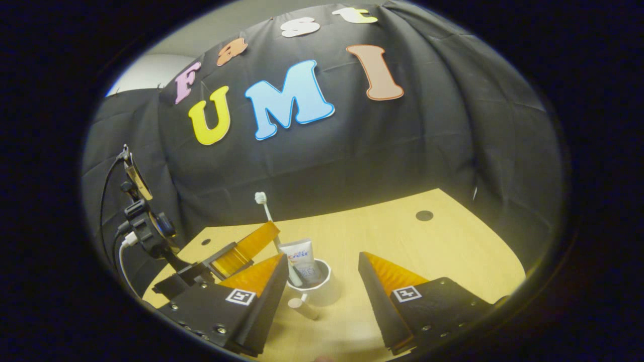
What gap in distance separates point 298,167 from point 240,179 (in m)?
0.284

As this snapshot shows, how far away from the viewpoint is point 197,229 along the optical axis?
2.415ft

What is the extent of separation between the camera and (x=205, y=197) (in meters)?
0.707

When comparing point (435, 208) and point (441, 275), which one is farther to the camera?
point (435, 208)

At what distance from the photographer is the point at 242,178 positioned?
65.9 cm

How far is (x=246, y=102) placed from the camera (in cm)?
55.5

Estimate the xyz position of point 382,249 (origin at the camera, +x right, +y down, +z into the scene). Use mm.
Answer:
(136, 165, 329)

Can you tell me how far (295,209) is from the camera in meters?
0.666

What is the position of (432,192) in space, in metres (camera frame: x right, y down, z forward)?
(0.396, 0.028, 0.490)

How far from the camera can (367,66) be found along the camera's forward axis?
1.412 feet

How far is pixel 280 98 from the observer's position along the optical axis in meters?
0.526

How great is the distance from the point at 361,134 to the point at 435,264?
1.637ft

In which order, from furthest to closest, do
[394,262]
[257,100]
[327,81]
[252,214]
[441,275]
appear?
[252,214] → [257,100] → [327,81] → [394,262] → [441,275]

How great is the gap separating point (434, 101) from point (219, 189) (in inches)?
41.56

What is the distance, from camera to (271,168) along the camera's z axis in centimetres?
62.3

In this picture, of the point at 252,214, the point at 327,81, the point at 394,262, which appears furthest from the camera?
the point at 252,214

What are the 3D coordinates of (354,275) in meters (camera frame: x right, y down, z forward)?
(0.064, 0.207, 0.278)

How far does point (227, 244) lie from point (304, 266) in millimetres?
428

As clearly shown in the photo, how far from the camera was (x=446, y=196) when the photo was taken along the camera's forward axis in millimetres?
433

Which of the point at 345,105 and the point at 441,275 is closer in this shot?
the point at 441,275

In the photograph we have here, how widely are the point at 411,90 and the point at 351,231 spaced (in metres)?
0.609

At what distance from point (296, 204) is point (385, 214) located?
1.184 feet

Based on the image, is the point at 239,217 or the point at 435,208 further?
the point at 239,217
